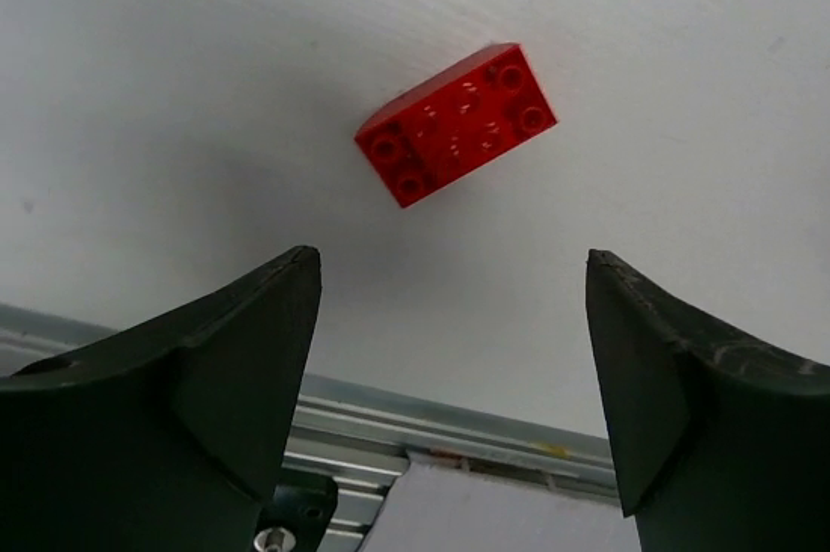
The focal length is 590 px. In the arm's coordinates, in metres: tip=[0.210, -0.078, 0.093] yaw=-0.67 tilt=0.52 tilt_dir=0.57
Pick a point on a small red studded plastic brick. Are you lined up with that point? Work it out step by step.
Small red studded plastic brick: pixel (471, 113)
Going straight down, the gripper lands at: (424, 175)
Error right in the image ≈ 0.016 m
Error up in the image ≈ 0.022 m
Image right, in the arm's axes = (cos(yaw), sin(yaw)) = (cos(-0.67), sin(-0.67)) = (0.784, -0.621)
Image up, in the arm's axes = (-sin(yaw), cos(yaw)) = (0.621, 0.784)
Move = error right × image right + error up × image up = 0.016 × (0.784, -0.621) + 0.022 × (0.621, 0.784) = (0.026, 0.007) m
Target = tip + move = (0.210, -0.078) + (0.026, 0.007) = (0.236, -0.071) m
Distance to move = √(0.026² + 0.007²) = 0.027 m
Lined up (within 0.02 m)? 0.027 ≥ 0.02, so no
